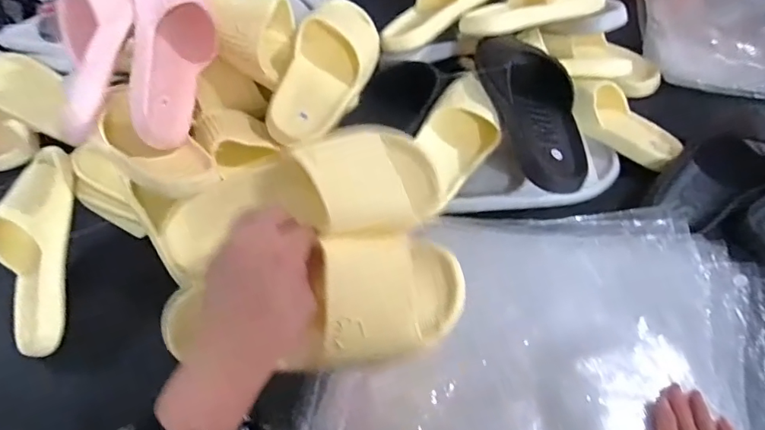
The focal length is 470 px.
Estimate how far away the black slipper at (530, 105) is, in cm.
58.7
